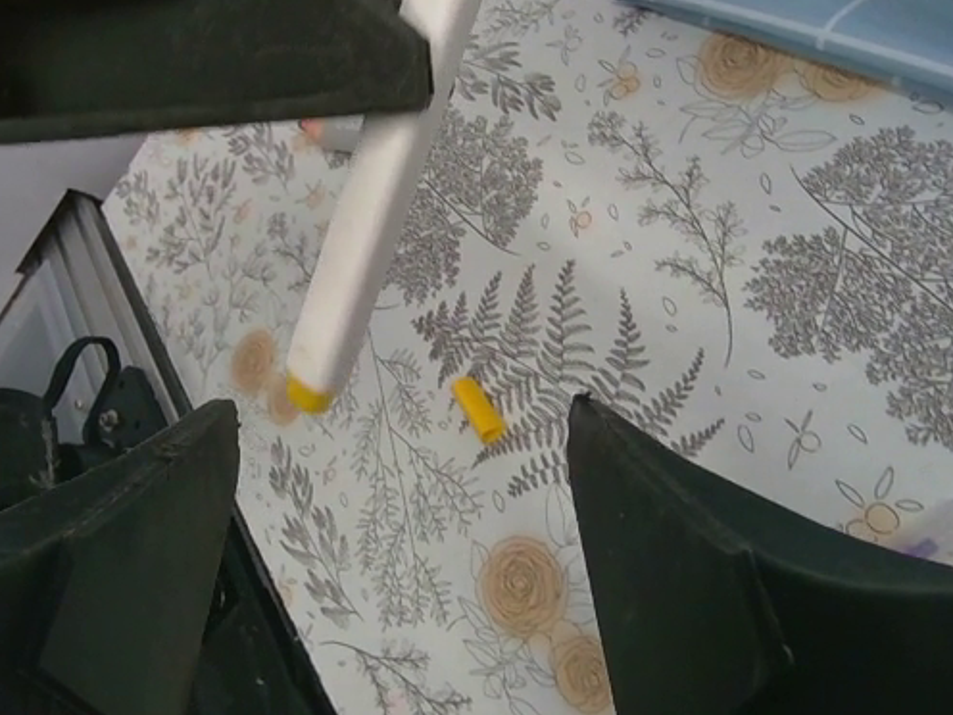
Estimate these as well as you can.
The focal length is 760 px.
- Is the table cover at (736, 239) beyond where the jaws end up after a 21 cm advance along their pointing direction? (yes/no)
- no
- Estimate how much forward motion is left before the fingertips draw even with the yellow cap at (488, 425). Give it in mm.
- 95 mm
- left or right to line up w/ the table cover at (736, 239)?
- right
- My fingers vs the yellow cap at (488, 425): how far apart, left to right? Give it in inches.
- 1.4 in right
